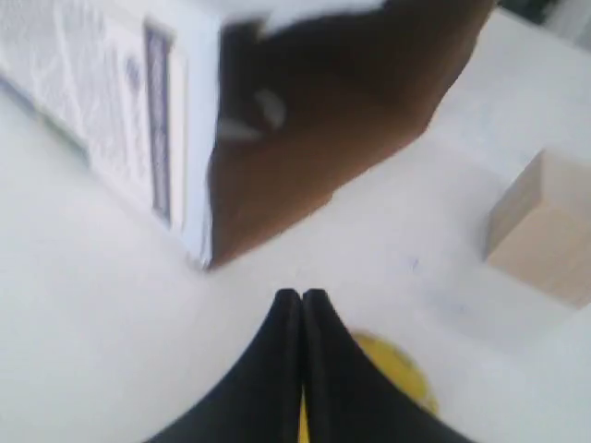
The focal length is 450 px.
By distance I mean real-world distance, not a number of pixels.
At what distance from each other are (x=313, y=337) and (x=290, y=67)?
0.316 m

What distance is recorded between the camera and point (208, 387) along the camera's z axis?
180 millimetres

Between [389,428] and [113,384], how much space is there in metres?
0.144

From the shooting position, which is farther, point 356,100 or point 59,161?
point 356,100

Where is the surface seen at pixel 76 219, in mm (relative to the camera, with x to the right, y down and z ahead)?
(-107, 9, 225)

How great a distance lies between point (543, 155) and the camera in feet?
0.862

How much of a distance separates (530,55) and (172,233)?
0.514 m

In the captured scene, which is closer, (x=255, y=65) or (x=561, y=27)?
(x=255, y=65)

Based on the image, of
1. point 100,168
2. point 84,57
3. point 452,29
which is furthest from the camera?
point 452,29

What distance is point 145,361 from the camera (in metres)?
0.183

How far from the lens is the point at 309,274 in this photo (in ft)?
0.760

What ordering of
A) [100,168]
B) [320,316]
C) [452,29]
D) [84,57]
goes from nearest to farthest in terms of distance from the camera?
1. [320,316]
2. [84,57]
3. [100,168]
4. [452,29]

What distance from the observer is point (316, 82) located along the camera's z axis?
36.6 cm

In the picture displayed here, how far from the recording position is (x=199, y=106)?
140 mm

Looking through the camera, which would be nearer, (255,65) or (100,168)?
(100,168)

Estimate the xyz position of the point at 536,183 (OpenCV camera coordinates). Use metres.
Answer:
(0.131, -0.010, 0.248)

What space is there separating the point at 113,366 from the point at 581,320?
0.793 ft

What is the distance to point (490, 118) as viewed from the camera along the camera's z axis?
40.5 cm

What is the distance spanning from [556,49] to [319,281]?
0.537 m

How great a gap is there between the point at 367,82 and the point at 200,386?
0.891 feet

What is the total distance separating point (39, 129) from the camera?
0.261m

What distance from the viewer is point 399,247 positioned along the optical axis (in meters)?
0.262

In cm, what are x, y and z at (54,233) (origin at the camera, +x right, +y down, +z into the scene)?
(-11.3, 1.5, 21.6)
